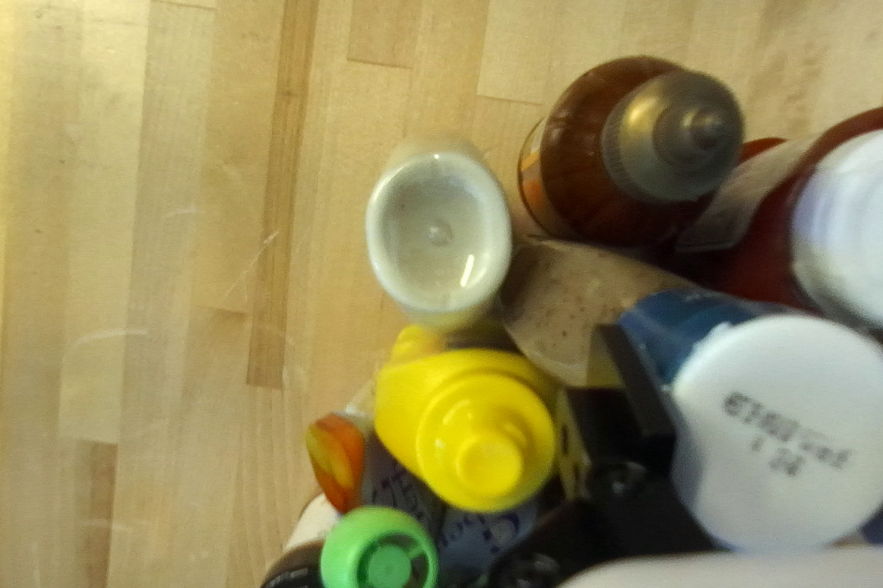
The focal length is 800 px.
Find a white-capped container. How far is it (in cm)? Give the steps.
Position in the image: (437, 218)
Endpoints: (436, 142), (440, 329)
Size in pixels = √((440 − 436)² + (329 − 142)²) = 187 px
Actual size ≈ 5.1 cm
Distance from the camera = focal length × actual size ÷ size in pixels = 800 × 5.1 ÷ 187 = 21.8 cm
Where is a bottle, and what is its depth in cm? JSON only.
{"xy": [630, 153], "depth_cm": 19.5}
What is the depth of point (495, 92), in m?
0.337
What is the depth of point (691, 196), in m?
0.198
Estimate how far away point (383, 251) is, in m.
0.218
